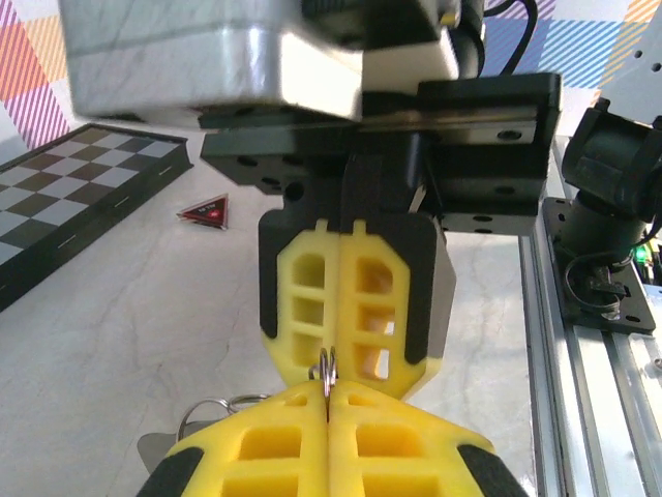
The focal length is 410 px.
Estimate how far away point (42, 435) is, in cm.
28.0
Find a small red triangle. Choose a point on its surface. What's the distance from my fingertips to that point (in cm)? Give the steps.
Where the fingertips would meet: at (328, 403), depth ≈ 9.3 cm
Small red triangle: at (210, 212), depth ≈ 47.7 cm
Ahead = object depth − fingertip depth = 47.7 − 9.3 = 38.4 cm
Right of the fingertips ≈ -13.5 cm
Down from the fingertips ≈ -7.9 cm
Total distance = √(ahead² + right² + down²) = √(38.4² + (-13.5)² + (-7.9)²) = 41.5 cm
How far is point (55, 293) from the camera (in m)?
0.388
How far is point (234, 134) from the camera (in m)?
0.125
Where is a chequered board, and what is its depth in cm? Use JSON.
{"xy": [52, 186], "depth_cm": 46.7}
